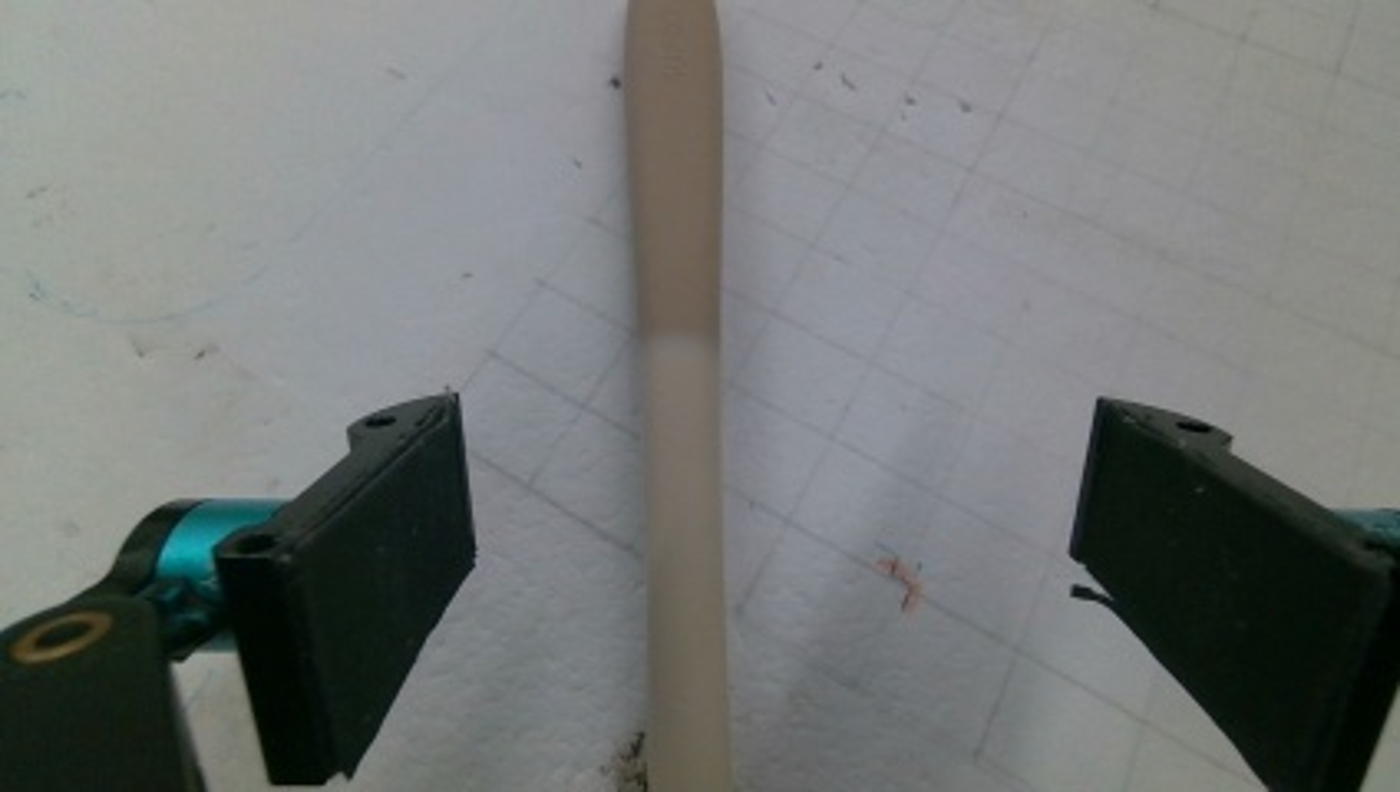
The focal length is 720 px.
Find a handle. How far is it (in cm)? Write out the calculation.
Pixel: (681, 410)
Endpoints: (646, 396), (722, 395)
Size in the image = √((722 - 646)² + (396 - 395)²) = 76 px
Actual size ≈ 1.6 cm
Depth = focal length · actual size / size in the image = 720 · 1.6 / 76 = 15.2 cm
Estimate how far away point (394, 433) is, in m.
0.083
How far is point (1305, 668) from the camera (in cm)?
6.3
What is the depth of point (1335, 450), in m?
0.146
